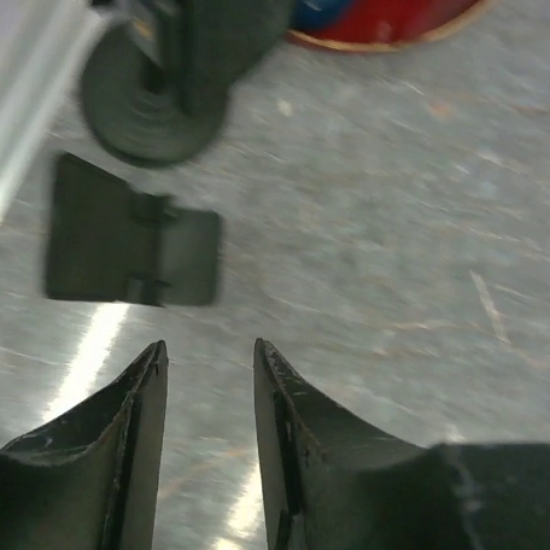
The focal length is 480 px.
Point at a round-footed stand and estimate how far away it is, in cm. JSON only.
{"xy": [138, 120], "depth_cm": 33.3}
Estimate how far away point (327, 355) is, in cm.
36.4
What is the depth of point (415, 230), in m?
0.372
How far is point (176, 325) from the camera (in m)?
0.351
